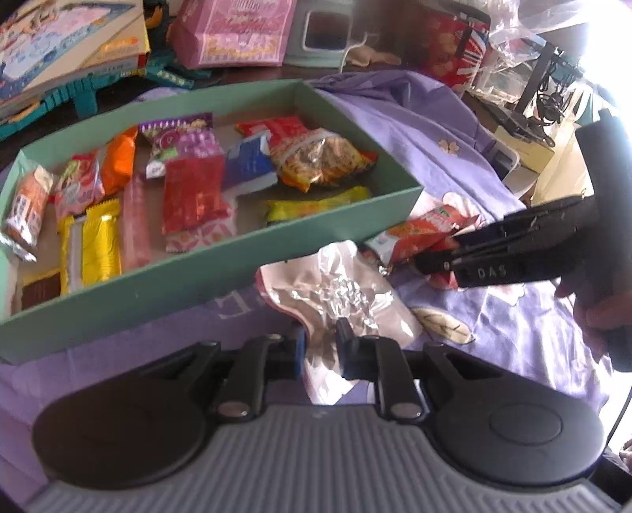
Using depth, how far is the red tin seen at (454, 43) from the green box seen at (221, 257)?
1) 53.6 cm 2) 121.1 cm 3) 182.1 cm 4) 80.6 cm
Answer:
4
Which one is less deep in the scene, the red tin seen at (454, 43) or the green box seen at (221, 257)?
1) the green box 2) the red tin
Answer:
1
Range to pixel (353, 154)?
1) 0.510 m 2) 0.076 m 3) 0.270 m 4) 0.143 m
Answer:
3
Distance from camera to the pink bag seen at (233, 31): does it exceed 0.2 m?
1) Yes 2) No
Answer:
1
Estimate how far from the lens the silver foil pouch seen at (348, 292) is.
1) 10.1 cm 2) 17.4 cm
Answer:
2
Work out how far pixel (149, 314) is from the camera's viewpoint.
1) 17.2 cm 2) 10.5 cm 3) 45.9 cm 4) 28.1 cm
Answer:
1
